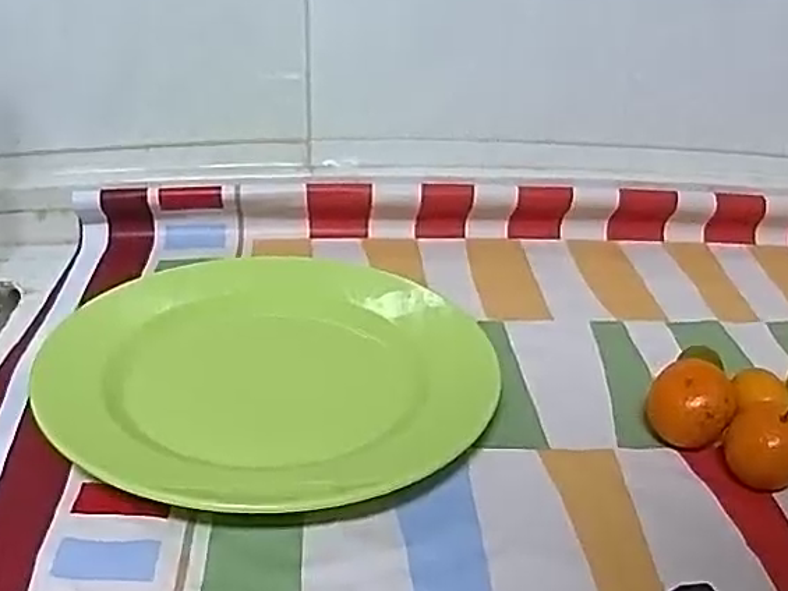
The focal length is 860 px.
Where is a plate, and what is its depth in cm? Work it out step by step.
Position in the image: (267, 384)
Endpoints: (28, 386), (501, 386)
Apparent size = 501 - 28 = 473 px
Actual size ~ 21.8 cm
Depth = focal length * actual size / apparent size = 860 * 21.8 / 473 = 39.6 cm
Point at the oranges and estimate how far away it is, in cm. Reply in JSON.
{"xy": [769, 446], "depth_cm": 32.6}
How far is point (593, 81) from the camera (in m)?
0.525
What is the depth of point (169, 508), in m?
0.345
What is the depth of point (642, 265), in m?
0.524
